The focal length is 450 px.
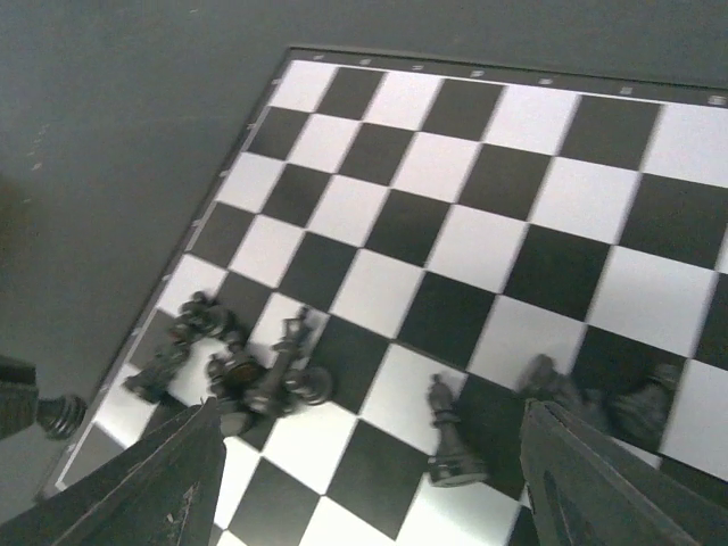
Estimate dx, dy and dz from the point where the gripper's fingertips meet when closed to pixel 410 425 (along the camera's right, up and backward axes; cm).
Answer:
(1.6, -2.3, -6.8)

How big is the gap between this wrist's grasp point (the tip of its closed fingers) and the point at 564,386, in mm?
77

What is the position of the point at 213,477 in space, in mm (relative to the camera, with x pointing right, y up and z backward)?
(-30, -41, -90)

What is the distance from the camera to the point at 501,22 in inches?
9.23

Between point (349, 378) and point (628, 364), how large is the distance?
0.326 feet

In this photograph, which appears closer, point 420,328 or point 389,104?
point 420,328

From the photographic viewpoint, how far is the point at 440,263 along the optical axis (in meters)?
0.182

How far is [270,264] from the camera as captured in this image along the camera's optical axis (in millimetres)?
213

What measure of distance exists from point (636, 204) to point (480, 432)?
0.333ft

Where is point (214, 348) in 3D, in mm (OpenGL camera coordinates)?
(-68, -35, -208)

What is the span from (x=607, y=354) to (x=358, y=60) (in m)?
0.190

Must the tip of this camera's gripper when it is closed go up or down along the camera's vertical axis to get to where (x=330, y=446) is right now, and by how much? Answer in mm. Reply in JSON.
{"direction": "down", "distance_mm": 33}

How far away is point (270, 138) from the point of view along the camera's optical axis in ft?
0.801

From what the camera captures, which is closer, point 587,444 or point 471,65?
point 587,444

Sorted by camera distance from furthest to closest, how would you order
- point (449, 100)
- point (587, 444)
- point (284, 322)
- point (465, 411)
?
point (449, 100)
point (284, 322)
point (465, 411)
point (587, 444)

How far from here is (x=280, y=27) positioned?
299 mm

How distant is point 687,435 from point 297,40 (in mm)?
290

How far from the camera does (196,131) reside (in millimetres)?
293

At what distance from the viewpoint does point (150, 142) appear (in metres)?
0.307

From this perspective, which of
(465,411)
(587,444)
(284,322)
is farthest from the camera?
(284,322)

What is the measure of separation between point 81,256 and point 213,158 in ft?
0.365

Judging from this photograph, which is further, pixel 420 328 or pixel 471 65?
pixel 471 65

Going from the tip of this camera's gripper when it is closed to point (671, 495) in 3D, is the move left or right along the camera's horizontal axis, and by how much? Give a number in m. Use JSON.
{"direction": "right", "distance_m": 0.037}

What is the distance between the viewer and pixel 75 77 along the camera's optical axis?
1.244ft

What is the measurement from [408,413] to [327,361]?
0.040m

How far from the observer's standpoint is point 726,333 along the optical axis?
0.140 m

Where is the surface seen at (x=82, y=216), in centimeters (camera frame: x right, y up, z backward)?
(-19.2, 4.0, -30.6)
